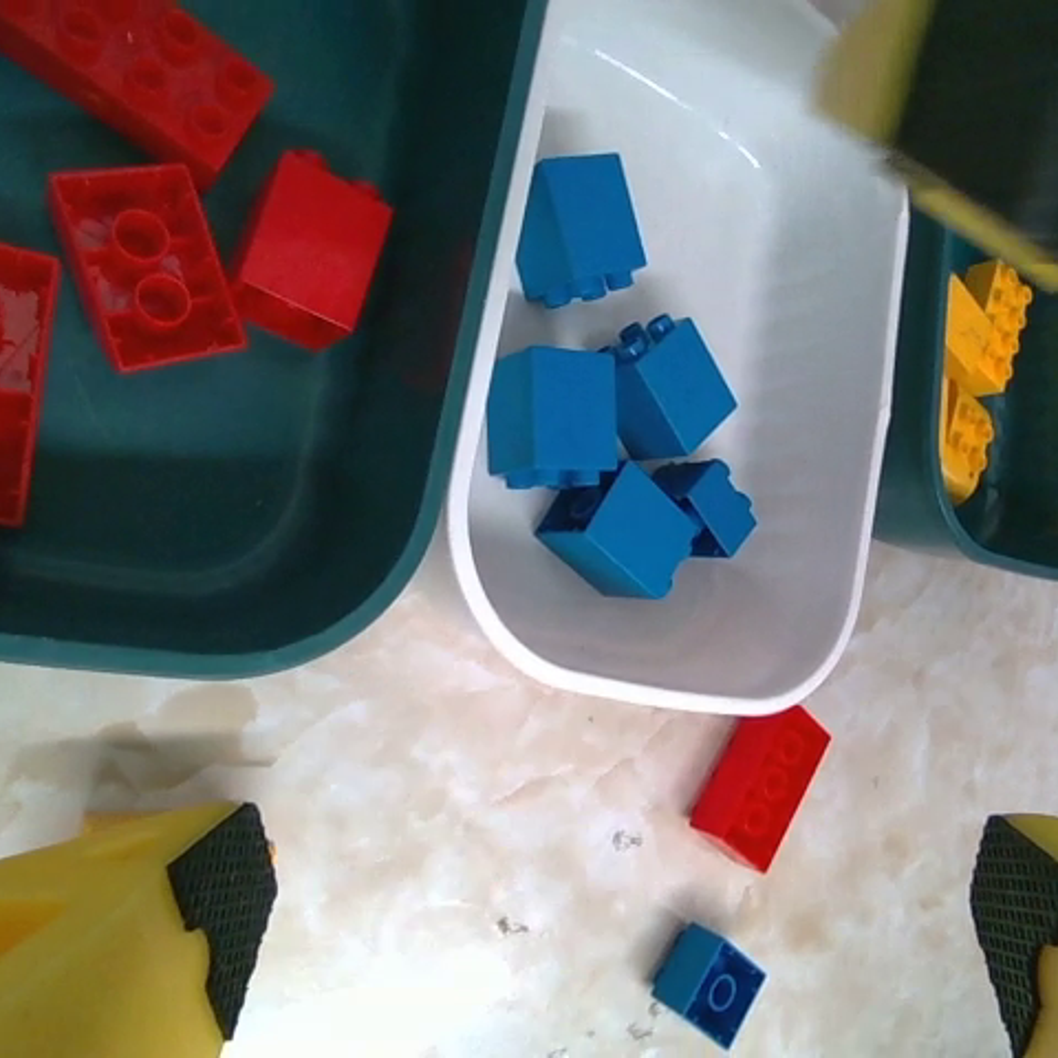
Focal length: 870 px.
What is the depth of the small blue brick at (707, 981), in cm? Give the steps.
Real size ~ 3.8 cm
Opposite edges: (670, 954), (747, 1010)
Size in pixels = sqrt((747 - 670)**2 + (1010 - 954)**2) = 95 px
Distance from the camera = focal length * real size / size in pixels = 870 * 3.8 / 95 = 34.8 cm
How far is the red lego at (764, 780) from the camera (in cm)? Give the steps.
Real size ~ 3.8 cm
Opposite edges: (720, 758), (801, 798)
Size in pixels = sqrt((801 - 720)**2 + (798 - 758)**2) = 90 px
Distance from the camera = focal length * real size / size in pixels = 870 * 3.8 / 90 = 36.7 cm
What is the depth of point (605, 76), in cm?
32.3
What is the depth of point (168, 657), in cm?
17.9
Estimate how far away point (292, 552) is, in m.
0.25
